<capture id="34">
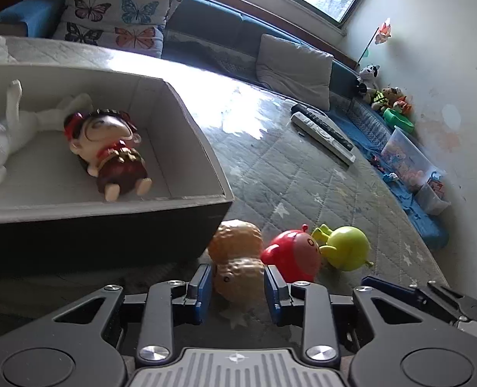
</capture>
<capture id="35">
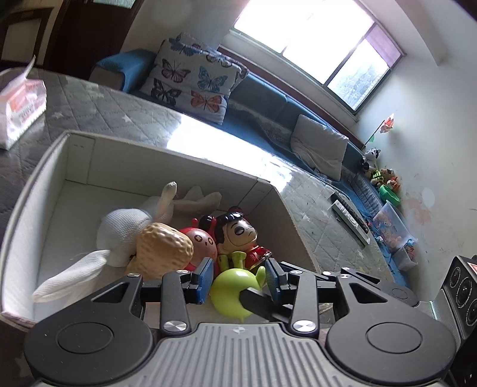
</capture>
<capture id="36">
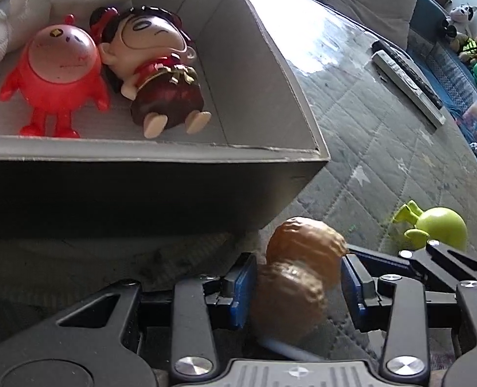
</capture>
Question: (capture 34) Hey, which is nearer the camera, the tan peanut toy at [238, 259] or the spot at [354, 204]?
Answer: The tan peanut toy at [238, 259]

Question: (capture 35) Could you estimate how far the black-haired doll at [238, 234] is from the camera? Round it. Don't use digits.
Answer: Twenty-three centimetres

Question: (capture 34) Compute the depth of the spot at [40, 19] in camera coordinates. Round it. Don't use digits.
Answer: Eighty-seven centimetres

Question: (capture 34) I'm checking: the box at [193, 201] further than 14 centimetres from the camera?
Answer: Yes

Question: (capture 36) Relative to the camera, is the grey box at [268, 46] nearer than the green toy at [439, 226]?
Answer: Yes

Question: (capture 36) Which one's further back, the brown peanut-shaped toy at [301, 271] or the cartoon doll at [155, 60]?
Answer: The cartoon doll

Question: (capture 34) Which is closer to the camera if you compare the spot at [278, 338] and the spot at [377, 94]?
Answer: The spot at [278, 338]

